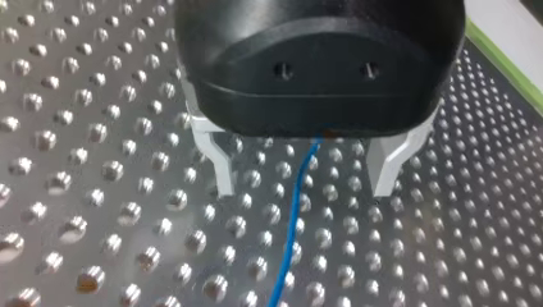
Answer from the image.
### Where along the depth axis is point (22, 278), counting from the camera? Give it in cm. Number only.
12.6

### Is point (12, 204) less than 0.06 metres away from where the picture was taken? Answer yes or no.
no

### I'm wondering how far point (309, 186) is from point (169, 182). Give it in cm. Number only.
7.3

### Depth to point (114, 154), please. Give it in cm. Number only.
16.6

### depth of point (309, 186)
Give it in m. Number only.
0.205

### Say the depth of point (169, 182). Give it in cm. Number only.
17.0

